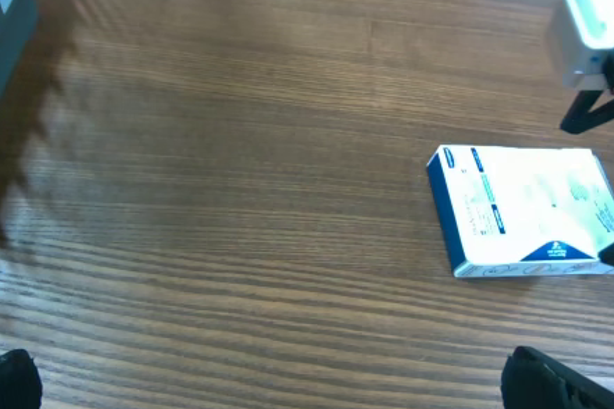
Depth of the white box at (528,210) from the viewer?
26.5 centimeters

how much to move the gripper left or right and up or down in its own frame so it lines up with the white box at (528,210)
14.9 centimeters right; 4.2 centimeters down

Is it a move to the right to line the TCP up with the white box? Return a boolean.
True

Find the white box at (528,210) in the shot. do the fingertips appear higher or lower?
Lower

